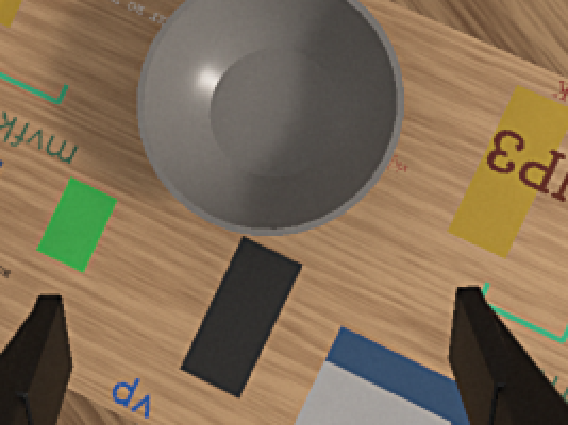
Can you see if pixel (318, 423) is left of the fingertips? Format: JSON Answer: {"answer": false}
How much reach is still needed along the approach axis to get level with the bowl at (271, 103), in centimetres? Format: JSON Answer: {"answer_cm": 19.5}
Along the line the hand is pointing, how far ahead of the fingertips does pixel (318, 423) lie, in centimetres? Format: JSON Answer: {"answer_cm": 12.4}
